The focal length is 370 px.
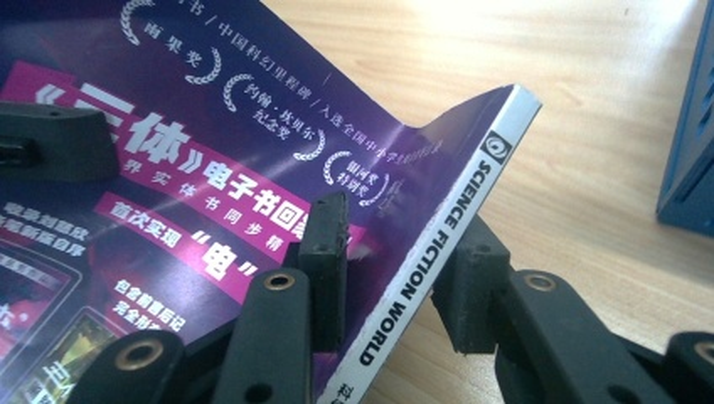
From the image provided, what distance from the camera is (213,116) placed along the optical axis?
0.14 m

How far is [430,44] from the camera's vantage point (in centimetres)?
27.2

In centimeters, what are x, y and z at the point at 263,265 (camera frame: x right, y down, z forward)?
(-3.4, 2.3, 13.5)

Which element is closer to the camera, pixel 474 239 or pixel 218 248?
pixel 474 239

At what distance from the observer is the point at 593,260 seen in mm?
149

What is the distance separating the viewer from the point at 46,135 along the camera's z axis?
11.0cm

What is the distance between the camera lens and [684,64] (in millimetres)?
203

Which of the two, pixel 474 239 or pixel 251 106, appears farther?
pixel 251 106

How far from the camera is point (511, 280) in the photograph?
69mm

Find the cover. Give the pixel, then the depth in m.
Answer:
[253,127], 0.145 m

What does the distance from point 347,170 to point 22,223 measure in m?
0.12

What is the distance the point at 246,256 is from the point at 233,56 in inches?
3.01

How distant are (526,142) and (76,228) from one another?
203 mm

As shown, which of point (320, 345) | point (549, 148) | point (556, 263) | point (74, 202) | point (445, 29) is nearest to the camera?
point (320, 345)

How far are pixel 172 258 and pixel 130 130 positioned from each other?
4.7 cm

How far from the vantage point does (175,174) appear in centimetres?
13.5

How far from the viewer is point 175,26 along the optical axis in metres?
0.13

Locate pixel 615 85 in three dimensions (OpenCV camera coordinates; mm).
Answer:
(146, -66, 205)
